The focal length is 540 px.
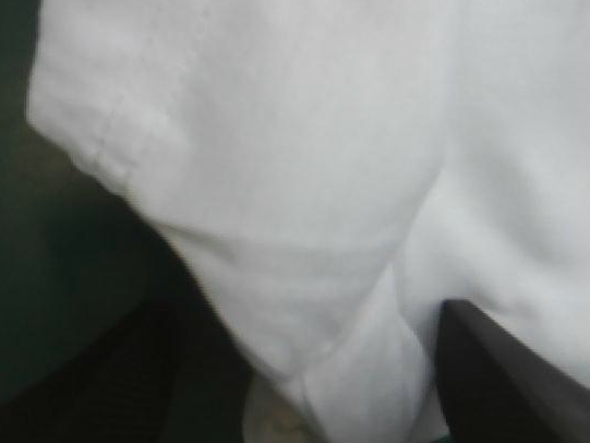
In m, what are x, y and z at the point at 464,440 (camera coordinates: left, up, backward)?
(-0.032, -0.042, -0.105)

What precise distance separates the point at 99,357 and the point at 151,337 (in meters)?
0.01

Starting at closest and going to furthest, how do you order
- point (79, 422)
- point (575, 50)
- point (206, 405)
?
point (79, 422)
point (575, 50)
point (206, 405)

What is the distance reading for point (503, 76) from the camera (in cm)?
9.8

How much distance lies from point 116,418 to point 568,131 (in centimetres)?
9.6

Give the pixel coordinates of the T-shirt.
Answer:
(320, 157)

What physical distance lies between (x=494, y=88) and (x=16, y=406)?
9.3 cm

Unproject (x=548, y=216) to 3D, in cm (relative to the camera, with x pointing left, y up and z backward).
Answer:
(-5.0, 0.1, -10.7)

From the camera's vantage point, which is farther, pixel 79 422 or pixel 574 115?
pixel 574 115

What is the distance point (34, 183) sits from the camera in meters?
0.11

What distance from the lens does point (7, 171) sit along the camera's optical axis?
0.343 feet

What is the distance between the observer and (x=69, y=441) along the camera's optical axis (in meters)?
0.07

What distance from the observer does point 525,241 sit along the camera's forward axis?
109 mm

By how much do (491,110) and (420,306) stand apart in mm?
43

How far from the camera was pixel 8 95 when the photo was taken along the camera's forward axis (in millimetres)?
99

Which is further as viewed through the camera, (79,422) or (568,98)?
(568,98)

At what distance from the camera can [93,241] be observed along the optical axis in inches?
4.35

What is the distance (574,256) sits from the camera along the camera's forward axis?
11.1 cm
